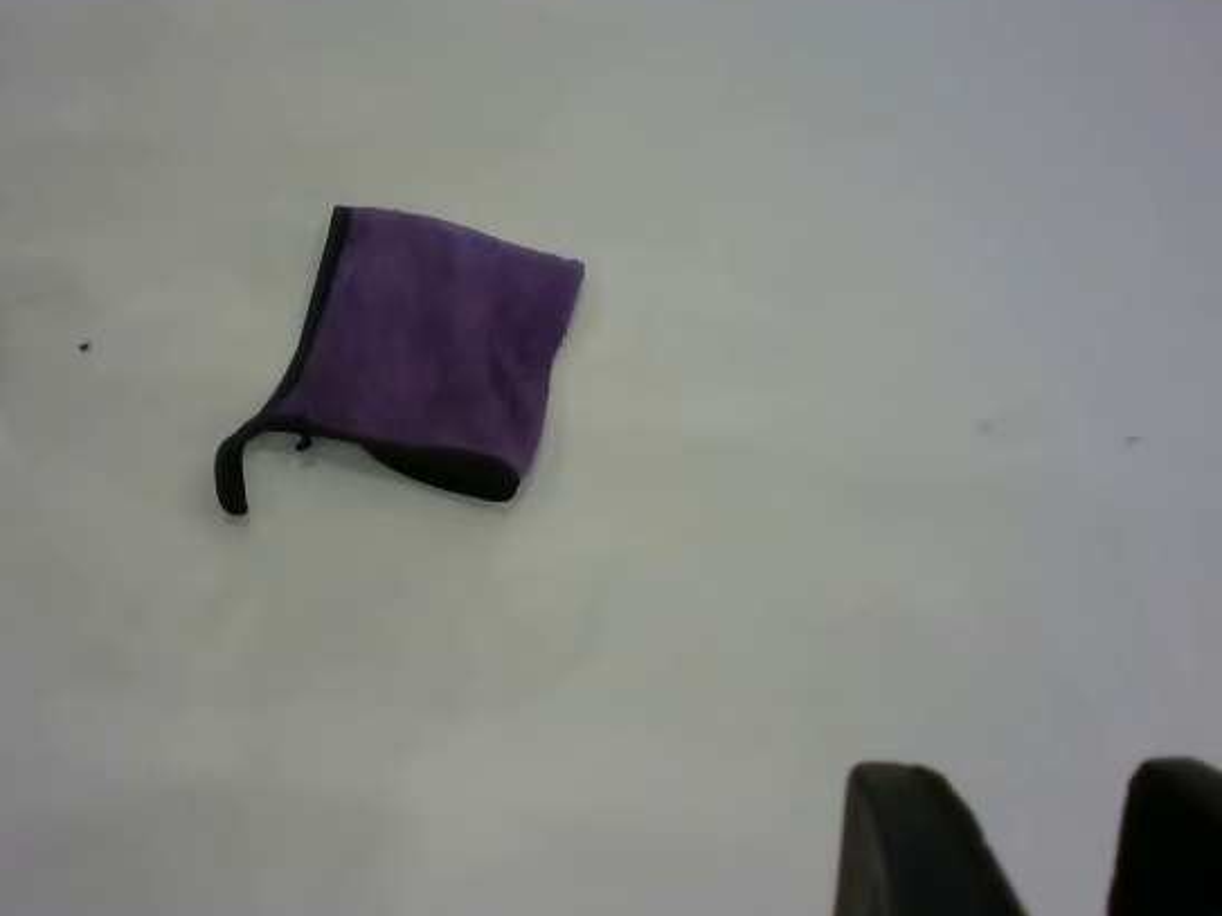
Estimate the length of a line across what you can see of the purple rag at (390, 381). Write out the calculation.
Actual size ~ 10.8 cm
Edge pixels: (294, 356), (544, 422)
Size in pixels = sqrt((544 - 294)**2 + (422 - 356)**2) = 259 px
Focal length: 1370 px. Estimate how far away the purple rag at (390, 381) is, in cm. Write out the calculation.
Distance from the camera = focal length * actual size / size in pixels = 1370 * 10.8 / 259 = 57.1 cm
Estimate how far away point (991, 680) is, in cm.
51.1
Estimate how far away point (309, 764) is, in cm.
48.4
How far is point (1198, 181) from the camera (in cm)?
64.5
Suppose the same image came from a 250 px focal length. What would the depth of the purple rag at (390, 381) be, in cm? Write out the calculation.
Distance from the camera = focal length * actual size / size in pixels = 250 * 10.8 / 259 = 10.4 cm
